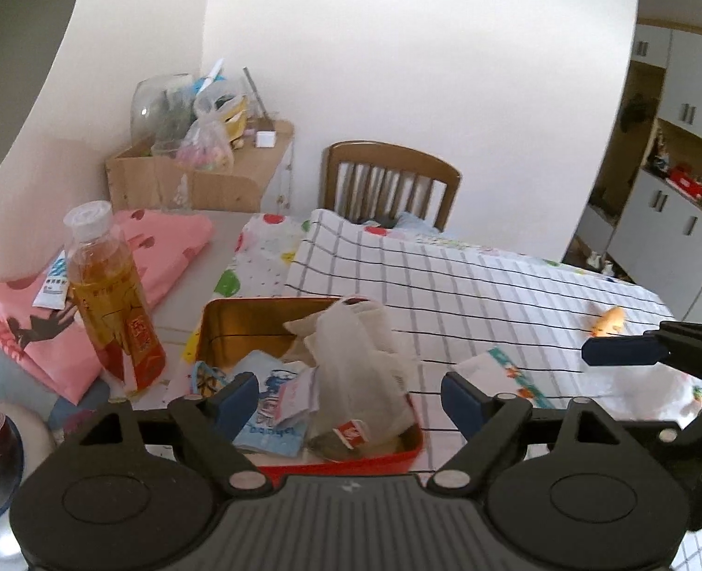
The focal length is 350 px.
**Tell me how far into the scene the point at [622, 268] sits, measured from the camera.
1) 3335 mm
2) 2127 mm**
2) 2127 mm

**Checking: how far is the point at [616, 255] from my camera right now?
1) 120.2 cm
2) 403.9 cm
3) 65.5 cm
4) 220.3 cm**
4) 220.3 cm

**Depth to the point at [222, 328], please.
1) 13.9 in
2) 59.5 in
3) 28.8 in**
1) 13.9 in

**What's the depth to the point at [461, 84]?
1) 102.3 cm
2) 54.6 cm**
1) 102.3 cm

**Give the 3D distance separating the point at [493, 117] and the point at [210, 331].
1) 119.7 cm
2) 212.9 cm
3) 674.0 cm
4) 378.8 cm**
1) 119.7 cm

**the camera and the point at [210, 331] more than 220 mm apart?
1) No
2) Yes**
2) Yes

